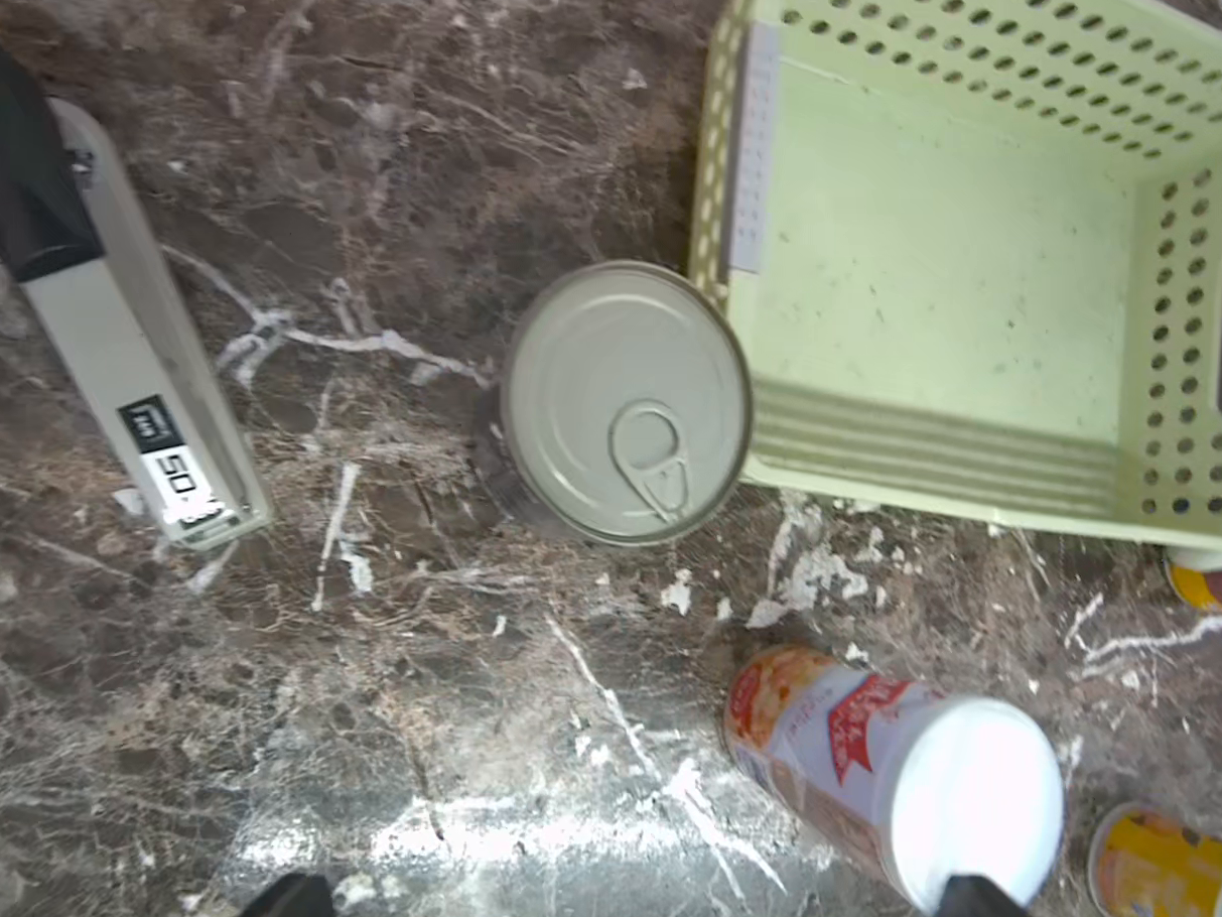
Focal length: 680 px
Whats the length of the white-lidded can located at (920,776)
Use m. 0.127 metres or so.
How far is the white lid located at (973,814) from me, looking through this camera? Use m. 0.206 metres from the camera.
